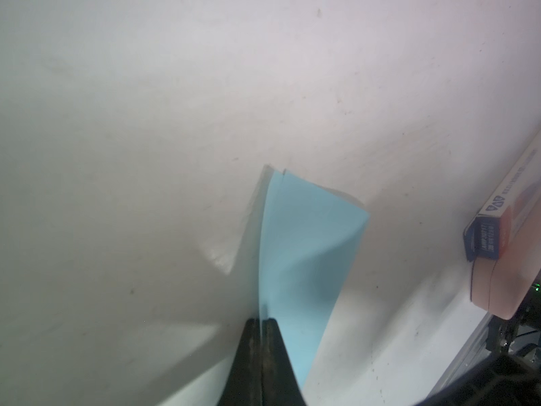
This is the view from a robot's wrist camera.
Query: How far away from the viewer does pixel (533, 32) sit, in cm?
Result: Close to 18.8 cm.
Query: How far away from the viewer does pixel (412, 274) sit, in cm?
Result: Close to 16.6 cm.
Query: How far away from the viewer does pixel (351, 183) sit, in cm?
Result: Close to 10.8 cm.
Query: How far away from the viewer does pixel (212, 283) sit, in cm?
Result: Close to 8.5 cm.
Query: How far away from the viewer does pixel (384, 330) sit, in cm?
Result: Close to 16.1 cm.
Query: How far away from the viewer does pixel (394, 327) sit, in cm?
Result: Close to 16.9 cm.
